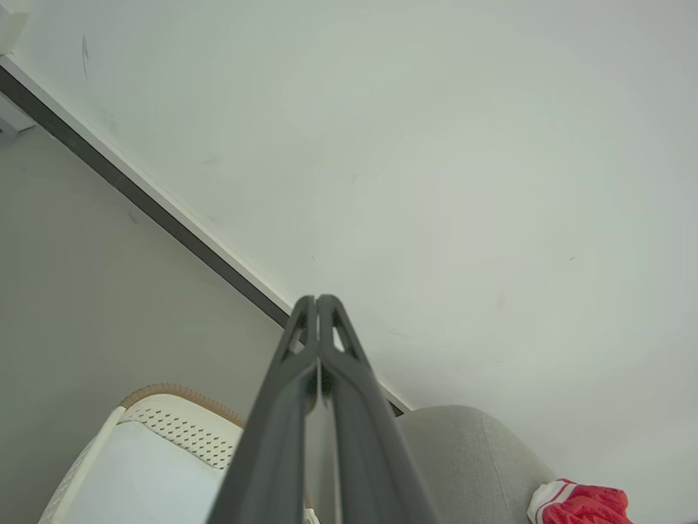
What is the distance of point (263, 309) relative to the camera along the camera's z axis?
82.5 cm

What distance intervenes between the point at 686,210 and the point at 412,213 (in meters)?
0.489

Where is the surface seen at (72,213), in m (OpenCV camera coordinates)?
(-0.479, -0.086, 0.564)

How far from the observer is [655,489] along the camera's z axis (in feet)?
3.883

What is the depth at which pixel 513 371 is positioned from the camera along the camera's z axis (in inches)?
35.97

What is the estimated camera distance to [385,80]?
579 mm

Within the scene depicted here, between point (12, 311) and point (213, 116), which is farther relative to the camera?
point (213, 116)

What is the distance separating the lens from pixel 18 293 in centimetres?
43.1

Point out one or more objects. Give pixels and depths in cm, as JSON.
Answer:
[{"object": "basket", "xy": [171, 425], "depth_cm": 42.4}]

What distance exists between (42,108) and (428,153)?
69.6 centimetres

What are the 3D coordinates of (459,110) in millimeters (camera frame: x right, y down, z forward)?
(177, -245, 602)

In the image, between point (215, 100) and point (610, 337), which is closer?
point (215, 100)

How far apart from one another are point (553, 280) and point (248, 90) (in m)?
0.696

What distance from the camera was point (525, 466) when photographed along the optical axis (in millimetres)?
605

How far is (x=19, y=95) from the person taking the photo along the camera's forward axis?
22.11 inches

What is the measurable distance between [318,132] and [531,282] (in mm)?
529

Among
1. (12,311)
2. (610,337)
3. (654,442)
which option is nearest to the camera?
(12,311)

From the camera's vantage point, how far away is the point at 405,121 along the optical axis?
611 mm
